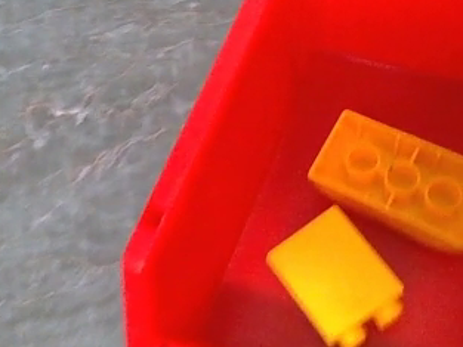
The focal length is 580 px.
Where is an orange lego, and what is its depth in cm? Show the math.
Pixel: (435, 194)
Opposite edges: (386, 224), (421, 141)
Span in pixels = √((421 - 386)² + (224 - 141)²) = 90 px
Real span ≈ 3.4 cm
Depth = focal length × real span / span in pixels = 580 × 3.4 / 90 = 21.9 cm
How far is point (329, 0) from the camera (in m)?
0.23
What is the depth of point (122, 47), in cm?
30.7
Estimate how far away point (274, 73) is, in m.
0.23
